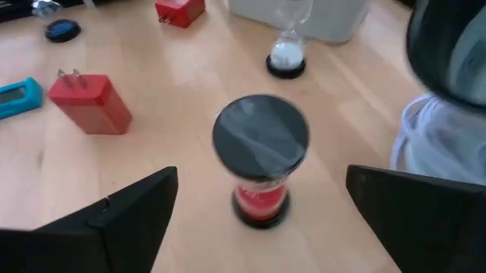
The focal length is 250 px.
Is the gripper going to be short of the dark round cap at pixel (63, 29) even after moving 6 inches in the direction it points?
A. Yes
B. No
A
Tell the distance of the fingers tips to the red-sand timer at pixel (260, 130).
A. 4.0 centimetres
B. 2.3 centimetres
B
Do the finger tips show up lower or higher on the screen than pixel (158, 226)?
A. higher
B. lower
A
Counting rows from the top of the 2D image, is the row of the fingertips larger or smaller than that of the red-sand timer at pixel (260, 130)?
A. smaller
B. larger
B
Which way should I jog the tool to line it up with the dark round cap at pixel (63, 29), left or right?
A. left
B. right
A
